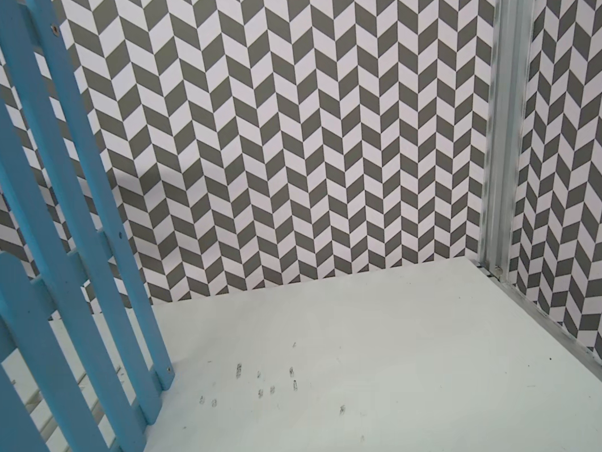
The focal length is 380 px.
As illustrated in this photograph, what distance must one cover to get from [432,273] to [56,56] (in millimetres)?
441

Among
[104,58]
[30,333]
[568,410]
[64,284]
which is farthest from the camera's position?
[104,58]

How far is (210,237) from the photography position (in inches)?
19.79

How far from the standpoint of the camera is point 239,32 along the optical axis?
0.438 metres

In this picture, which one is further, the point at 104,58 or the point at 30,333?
the point at 104,58

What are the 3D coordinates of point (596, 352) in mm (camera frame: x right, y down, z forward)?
(310, 123, 367)

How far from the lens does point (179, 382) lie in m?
0.356

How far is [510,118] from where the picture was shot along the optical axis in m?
0.462

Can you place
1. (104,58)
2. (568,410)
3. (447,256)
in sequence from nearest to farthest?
(568,410) → (104,58) → (447,256)

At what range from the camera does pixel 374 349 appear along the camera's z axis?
36.9 cm

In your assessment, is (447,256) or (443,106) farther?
(447,256)

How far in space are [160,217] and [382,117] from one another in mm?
300

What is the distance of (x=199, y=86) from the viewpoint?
1.477 feet

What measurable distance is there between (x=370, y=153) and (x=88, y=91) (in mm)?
326

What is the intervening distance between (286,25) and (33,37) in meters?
0.262

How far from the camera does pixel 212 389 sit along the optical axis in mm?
343

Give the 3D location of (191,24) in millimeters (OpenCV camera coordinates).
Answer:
(-113, -198, 431)

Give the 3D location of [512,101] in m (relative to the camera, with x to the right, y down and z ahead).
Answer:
(0.260, -0.141, 0.458)

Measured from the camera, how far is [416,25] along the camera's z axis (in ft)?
1.483

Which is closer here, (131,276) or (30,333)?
(30,333)

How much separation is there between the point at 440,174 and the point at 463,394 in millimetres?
290

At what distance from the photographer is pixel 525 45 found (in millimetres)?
435

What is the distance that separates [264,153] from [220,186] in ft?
0.217
